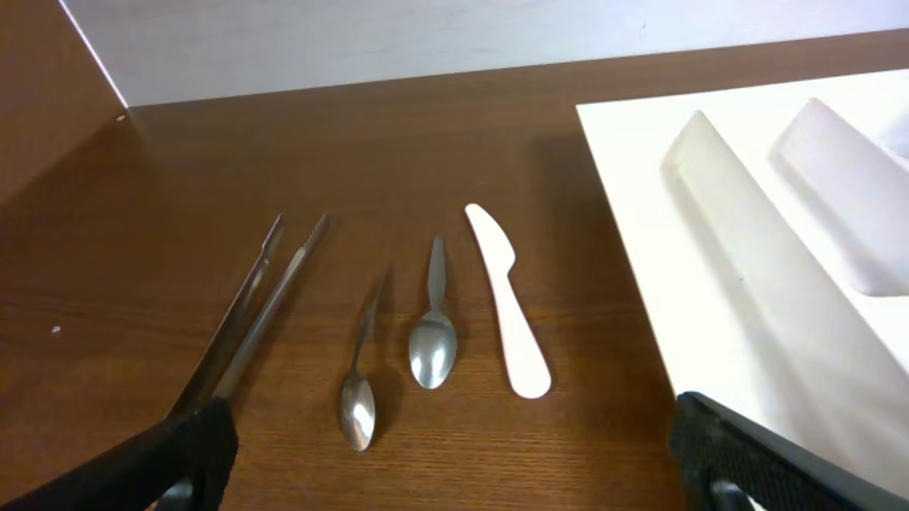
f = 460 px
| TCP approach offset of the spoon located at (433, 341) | 14.9 cm |
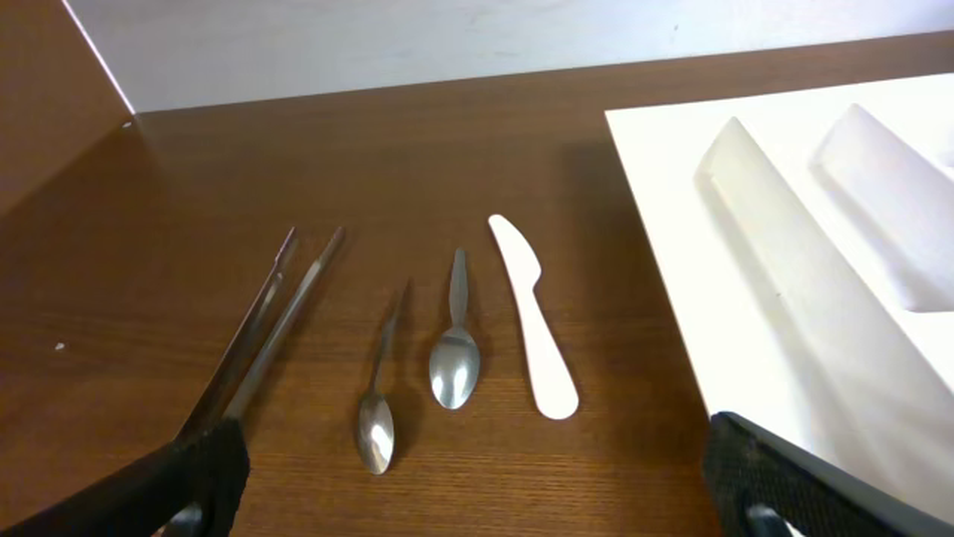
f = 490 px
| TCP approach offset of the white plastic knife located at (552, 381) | 14.1 cm |
